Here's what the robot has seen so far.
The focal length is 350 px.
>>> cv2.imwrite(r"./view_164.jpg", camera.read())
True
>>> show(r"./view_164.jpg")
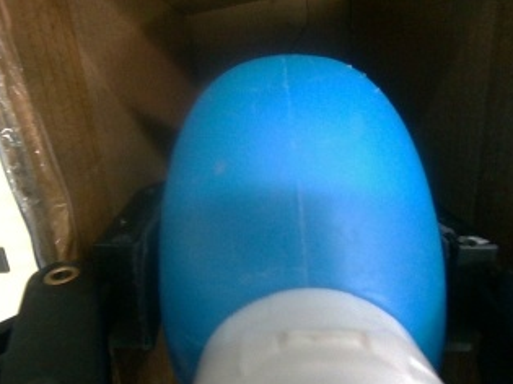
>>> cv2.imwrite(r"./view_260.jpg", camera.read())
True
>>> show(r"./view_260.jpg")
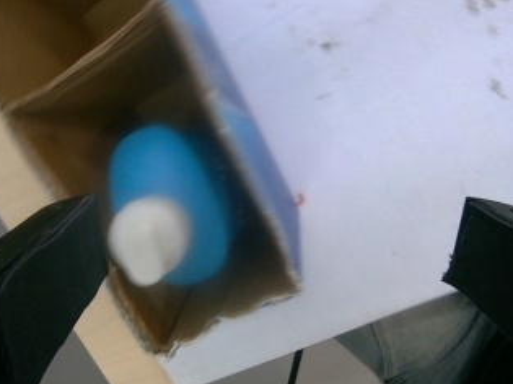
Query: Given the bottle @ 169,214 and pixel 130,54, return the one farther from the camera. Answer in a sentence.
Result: I'd go with pixel 130,54.
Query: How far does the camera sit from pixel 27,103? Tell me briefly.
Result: 167 mm from the camera.
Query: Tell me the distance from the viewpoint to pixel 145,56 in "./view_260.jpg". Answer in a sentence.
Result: Pixel 145,56 in "./view_260.jpg" sits about 197 mm away.
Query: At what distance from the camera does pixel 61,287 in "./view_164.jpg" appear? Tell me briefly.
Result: Estimated at 65 mm.
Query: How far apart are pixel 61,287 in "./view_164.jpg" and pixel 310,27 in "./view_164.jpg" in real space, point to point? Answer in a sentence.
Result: That's roughly 196 mm.
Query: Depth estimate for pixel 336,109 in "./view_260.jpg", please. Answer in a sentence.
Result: It's about 315 mm away.
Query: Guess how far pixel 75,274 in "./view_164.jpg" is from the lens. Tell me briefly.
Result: Roughly 68 mm from the viewpoint.
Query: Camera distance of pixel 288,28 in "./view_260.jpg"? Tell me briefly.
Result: 304 mm, roughly.
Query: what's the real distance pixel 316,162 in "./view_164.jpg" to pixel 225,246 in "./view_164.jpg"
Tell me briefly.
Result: Just about 24 mm.
